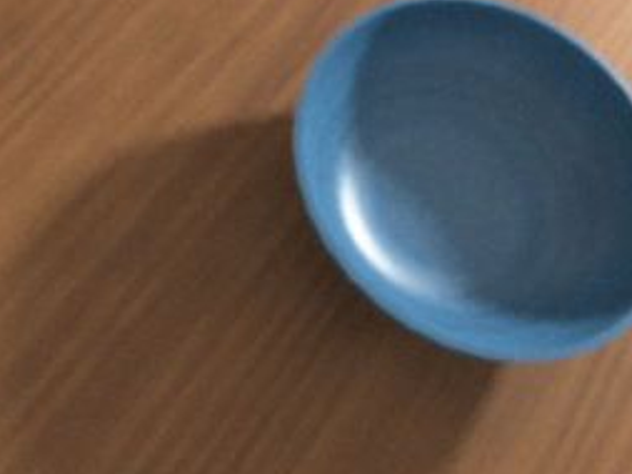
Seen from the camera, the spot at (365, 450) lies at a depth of 303 mm.
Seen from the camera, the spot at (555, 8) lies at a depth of 401 mm.
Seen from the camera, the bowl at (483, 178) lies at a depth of 352 mm.
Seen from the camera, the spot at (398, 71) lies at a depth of 345 mm.
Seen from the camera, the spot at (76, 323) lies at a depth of 288 mm.
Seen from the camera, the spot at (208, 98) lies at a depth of 334 mm.
